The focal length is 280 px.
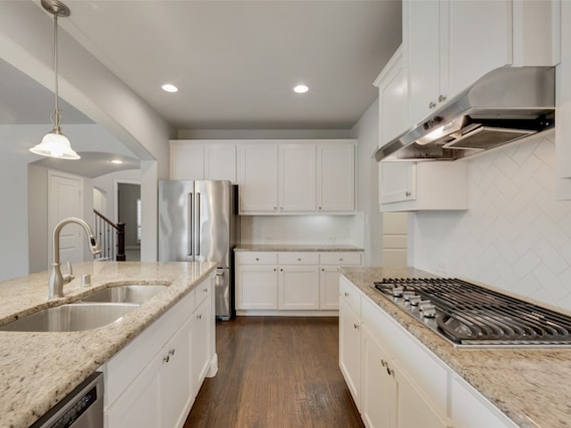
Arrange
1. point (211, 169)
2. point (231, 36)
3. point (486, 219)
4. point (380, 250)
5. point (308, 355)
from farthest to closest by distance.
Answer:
point (211, 169)
point (380, 250)
point (308, 355)
point (231, 36)
point (486, 219)

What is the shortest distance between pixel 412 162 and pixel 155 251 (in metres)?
3.03

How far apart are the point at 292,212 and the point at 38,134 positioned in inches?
139

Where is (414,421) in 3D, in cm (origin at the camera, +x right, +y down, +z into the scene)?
(46, 74, 104)

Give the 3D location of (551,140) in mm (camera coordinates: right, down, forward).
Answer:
(1098, -303, 1230)

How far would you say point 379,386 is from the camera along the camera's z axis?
1.39 meters

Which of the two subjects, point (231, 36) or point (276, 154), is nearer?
point (231, 36)

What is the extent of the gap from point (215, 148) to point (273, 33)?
2.07m

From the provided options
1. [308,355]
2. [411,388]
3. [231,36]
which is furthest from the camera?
[308,355]

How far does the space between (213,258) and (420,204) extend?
2469mm

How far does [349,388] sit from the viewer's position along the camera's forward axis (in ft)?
6.45

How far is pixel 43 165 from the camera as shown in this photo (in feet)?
12.7

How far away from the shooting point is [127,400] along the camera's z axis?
3.22ft

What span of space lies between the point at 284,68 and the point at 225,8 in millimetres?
804

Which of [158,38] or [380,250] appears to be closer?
[158,38]

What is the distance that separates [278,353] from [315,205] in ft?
6.28

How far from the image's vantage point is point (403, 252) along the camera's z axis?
11.6 feet

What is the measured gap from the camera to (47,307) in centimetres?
128

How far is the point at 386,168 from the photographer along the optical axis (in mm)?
2148

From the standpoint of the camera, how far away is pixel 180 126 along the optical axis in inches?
158

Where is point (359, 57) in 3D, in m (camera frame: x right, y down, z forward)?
(0.60, -1.27, 2.34)

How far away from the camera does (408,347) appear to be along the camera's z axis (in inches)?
42.9

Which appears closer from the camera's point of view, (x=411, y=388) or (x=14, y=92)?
(x=411, y=388)
